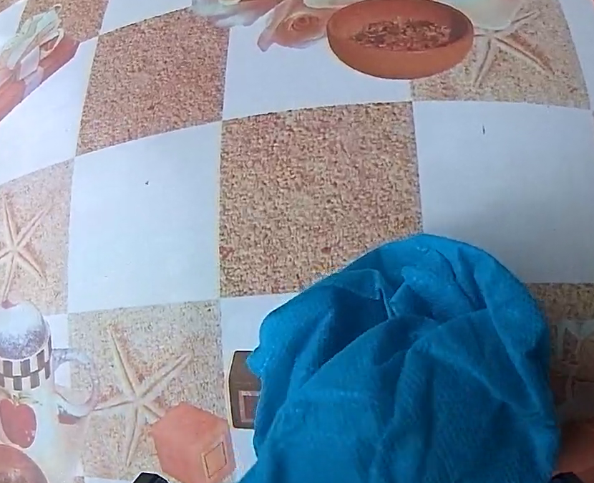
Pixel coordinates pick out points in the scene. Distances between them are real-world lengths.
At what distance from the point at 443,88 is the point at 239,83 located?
2.83 inches

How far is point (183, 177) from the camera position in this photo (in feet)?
0.503

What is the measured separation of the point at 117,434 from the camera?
0.461ft

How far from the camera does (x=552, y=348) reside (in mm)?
118

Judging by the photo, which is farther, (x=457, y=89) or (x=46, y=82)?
(x=46, y=82)

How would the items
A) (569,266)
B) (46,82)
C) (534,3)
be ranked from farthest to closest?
(46,82) > (534,3) > (569,266)

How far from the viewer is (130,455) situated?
0.138 m

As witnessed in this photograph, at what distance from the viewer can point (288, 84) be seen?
152 mm

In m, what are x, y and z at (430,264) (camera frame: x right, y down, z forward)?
(0.035, 0.005, 0.114)

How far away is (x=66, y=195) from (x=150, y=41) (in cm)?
7.2

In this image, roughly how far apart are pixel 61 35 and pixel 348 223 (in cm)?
18.0

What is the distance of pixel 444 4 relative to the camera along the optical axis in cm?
14.8

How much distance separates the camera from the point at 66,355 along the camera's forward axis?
0.151 meters

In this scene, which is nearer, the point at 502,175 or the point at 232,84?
the point at 502,175

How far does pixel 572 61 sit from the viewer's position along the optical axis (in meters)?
0.135

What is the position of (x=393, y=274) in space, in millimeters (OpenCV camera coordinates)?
(26, 9, 117)

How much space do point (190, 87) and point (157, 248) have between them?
6.3 cm

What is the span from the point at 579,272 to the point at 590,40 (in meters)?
0.098

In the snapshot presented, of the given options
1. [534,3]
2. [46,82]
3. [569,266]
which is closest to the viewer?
[569,266]

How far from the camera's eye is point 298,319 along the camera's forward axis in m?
0.114

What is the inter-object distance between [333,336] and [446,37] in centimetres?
11.7

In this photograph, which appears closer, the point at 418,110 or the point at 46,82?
the point at 418,110

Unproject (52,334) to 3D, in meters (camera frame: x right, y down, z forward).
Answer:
(-0.099, 0.030, 0.154)
